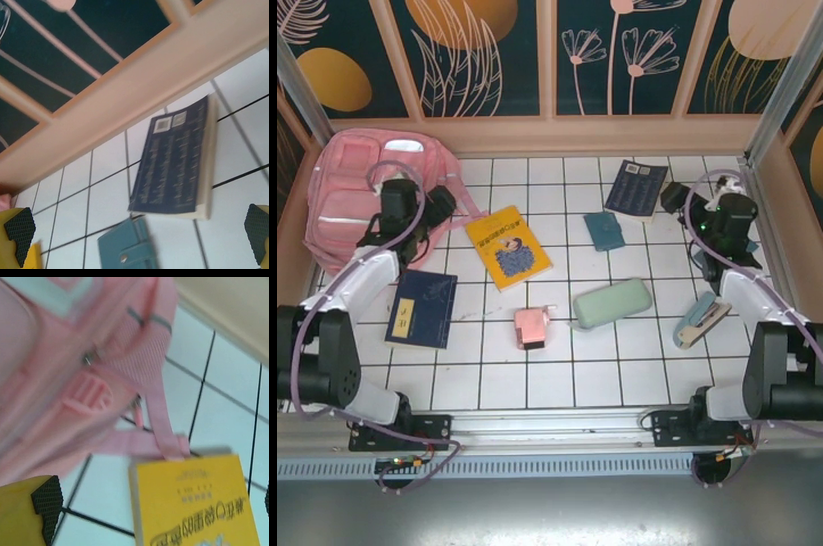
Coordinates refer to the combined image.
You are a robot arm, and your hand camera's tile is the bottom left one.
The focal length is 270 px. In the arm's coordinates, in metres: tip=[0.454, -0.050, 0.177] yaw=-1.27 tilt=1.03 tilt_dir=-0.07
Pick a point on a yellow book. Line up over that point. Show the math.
Yellow book: at (194, 508)
Going straight down, the gripper lands at: (62, 508)
Gap right in the image ≈ 0.125 m
Gap up in the image ≈ 0.003 m
Image right, in the arm's axes = (cos(yaw), sin(yaw)) = (cos(-1.27), sin(-1.27)) = (0.296, -0.955)
Image up, in the arm's axes = (-sin(yaw), cos(yaw)) = (0.955, 0.296)
Move = gap right · image right + gap up · image up = 0.125 · (0.296, -0.955) + 0.003 · (0.955, 0.296) = (0.040, -0.118) m
Target = tip + move = (0.454, -0.050) + (0.040, -0.118) = (0.494, -0.168) m
Length of the move = √(0.040² + (-0.118)²) = 0.125 m
Lined up already (within 0.02 m)? 0.125 ≥ 0.02, so no
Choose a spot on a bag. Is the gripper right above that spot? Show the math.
Bag: at (47, 344)
Going straight down, the gripper lands at: (62, 508)
Gap right in the image ≈ -0.043 m
Gap up in the image ≈ 0.116 m
Image right, in the arm's axes = (cos(yaw), sin(yaw)) = (cos(-1.27), sin(-1.27)) = (0.296, -0.955)
Image up, in the arm's axes = (-sin(yaw), cos(yaw)) = (0.955, 0.296)
Move = gap right · image right + gap up · image up = -0.043 · (0.296, -0.955) + 0.116 · (0.955, 0.296) = (0.098, 0.075) m
Target = tip + move = (0.454, -0.050) + (0.098, 0.075) = (0.552, 0.025) m
Length of the move = √(0.098² + 0.075²) = 0.123 m
Lined up (within 0.02 m)? 0.123 ≥ 0.02, so no
